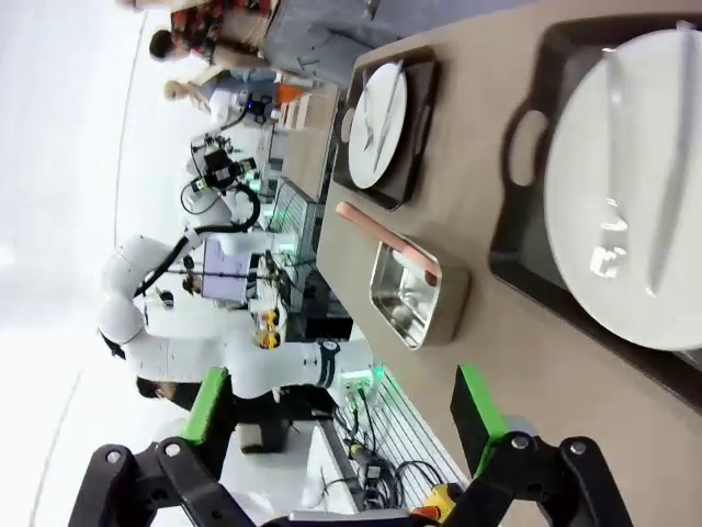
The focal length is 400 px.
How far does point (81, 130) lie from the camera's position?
3.476 m

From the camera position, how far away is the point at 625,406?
26.8 cm

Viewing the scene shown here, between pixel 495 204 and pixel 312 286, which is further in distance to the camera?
pixel 312 286

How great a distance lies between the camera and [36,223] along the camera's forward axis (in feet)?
11.769

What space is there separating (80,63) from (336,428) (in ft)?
14.715

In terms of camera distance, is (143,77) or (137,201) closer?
(143,77)

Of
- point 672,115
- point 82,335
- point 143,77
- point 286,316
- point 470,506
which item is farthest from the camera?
point 82,335

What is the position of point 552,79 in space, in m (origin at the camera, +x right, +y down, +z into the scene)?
(0.211, -0.202, 0.350)

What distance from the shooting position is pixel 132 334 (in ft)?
2.773

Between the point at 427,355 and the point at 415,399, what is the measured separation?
0.253 ft

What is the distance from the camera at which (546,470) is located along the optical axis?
0.083 metres

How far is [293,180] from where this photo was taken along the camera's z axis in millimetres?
2410

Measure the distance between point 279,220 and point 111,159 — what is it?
8.670ft

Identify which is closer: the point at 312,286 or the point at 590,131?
the point at 590,131

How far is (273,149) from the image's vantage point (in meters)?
3.928

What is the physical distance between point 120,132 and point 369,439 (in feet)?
13.710

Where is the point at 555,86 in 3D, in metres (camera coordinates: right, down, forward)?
(0.215, -0.195, 0.352)

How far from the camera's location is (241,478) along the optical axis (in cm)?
259.4

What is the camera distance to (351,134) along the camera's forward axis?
0.877 meters

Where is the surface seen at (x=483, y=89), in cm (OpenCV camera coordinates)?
(17.6, -24.4, 48.0)

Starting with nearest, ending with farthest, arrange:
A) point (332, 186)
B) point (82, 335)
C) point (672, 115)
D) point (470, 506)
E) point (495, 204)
point (470, 506)
point (672, 115)
point (495, 204)
point (332, 186)
point (82, 335)

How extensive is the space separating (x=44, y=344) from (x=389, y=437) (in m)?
4.351

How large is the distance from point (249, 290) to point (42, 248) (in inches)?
118.35
